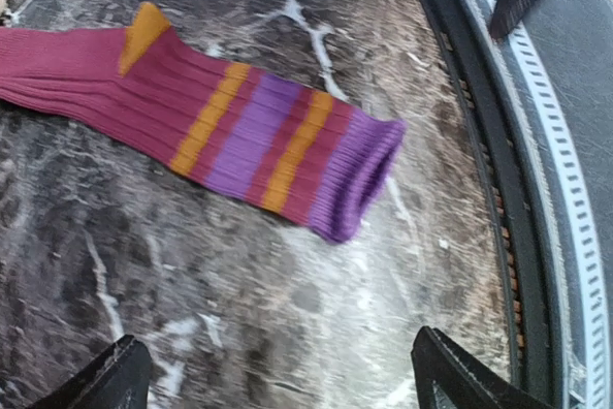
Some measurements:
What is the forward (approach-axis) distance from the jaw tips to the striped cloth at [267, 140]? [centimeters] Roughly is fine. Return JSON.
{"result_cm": 12}

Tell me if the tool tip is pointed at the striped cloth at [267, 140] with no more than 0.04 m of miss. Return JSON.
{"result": true}

